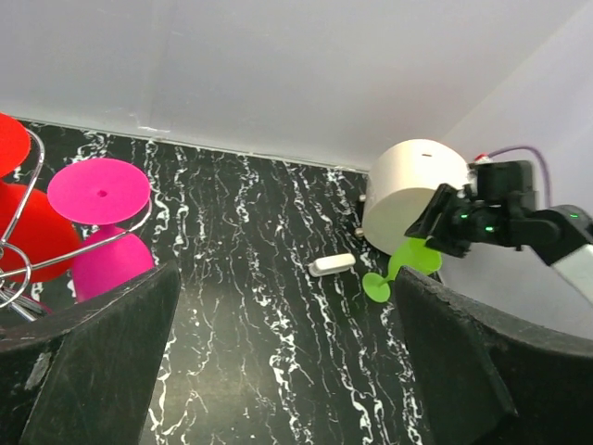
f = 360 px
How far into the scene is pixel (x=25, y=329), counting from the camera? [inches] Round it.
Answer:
3 inches.
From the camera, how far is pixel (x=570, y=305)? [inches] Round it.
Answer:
29 inches.
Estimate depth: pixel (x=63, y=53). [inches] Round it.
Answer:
25 inches.
